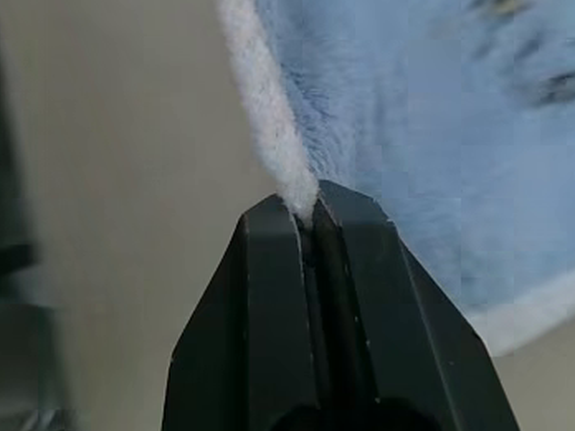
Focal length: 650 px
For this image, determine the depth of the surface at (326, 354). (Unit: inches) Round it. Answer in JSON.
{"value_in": 3}
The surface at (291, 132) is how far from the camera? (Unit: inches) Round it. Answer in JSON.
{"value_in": 4}
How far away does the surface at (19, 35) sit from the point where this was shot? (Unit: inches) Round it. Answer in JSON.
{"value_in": 8}
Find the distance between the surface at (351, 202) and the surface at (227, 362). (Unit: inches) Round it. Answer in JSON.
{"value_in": 1}
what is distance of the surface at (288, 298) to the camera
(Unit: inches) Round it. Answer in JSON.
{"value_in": 3}
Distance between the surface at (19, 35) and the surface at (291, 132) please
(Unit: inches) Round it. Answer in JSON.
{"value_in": 6}
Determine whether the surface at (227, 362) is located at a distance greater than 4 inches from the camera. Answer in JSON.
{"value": false}
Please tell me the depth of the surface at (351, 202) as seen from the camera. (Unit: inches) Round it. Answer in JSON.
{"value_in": 3}
